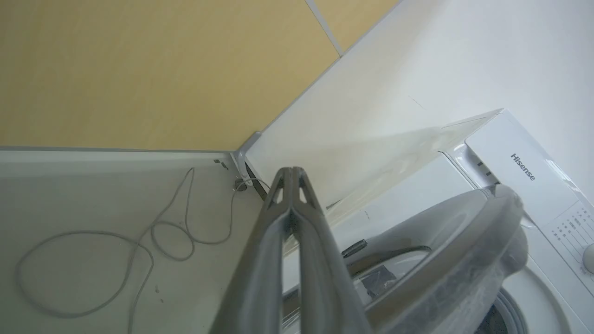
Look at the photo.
### Say the depth of the spot at (106, 271). [millimeters] Use a full sentence.
The camera sees the spot at (106, 271) at a depth of 545 millimeters.

### Report the depth value at the spot at (443, 183). [millimeters] Use a full sentence.
From the lens, the spot at (443, 183) is about 437 millimeters away.

### Say how far the spot at (443, 183) is from the spot at (409, 86). [millimeters] Use a full sentence.
The straight-line distance between the spot at (443, 183) and the spot at (409, 86) is 658 millimeters.

### More than 2000 millimeters between the camera and the spot at (409, 86)? True or false?
False

### Can you tell if the spot at (422, 101) is closer to the camera than the spot at (74, 251)? True or false?
False

### What depth does the camera see the spot at (388, 92) at, in millimeters? Use a full sentence.
The distance between the lens and the spot at (388, 92) is 987 millimeters.

### The spot at (436, 72) is less than 500 millimeters from camera, true? True or false?
False

### Q: distance between the spot at (74, 251) and the spot at (106, 271), in millimeters? Use a full sentence.
A straight line from the spot at (74, 251) to the spot at (106, 271) would be 85 millimeters long.

